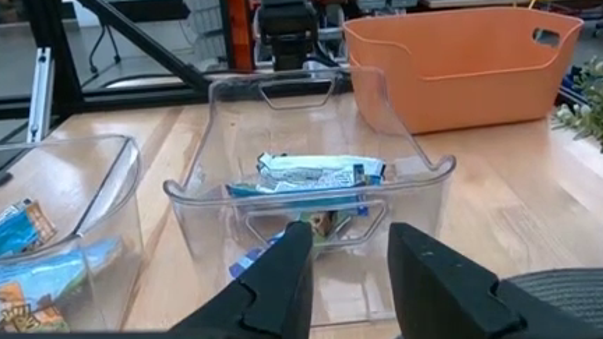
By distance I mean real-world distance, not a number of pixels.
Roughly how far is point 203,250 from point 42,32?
0.566 m

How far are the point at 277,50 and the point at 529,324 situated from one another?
68.8 centimetres

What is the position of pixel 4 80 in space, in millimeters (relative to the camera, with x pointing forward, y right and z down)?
(3060, -1999, -602)

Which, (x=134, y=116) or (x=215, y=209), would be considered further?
(x=134, y=116)

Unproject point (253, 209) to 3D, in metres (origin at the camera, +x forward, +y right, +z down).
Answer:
(0.238, -0.025, 0.021)

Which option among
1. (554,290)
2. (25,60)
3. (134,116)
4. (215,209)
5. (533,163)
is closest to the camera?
(215,209)

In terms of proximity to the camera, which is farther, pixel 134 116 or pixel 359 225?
pixel 134 116

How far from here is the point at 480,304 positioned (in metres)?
0.067

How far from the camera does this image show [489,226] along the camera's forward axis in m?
0.382

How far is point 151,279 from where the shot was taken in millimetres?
354

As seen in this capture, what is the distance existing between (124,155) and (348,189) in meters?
0.168

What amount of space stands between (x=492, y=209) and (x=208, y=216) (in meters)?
0.270

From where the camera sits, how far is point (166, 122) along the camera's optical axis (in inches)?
25.98

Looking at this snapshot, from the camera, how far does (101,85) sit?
2.620ft

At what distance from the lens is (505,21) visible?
652 mm

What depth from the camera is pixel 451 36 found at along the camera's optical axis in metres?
0.648

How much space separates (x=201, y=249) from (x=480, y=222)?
24.5 cm

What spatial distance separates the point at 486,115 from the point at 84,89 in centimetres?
61.7

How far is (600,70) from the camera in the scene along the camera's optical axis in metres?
0.261

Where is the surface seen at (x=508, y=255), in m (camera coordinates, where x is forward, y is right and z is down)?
(0.346, 0.159, 0.066)

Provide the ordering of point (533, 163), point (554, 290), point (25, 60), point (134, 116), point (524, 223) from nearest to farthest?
point (554, 290) < point (524, 223) < point (533, 163) < point (134, 116) < point (25, 60)

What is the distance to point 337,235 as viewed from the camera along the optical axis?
0.252 metres

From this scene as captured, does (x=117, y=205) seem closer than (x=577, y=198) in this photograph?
Yes
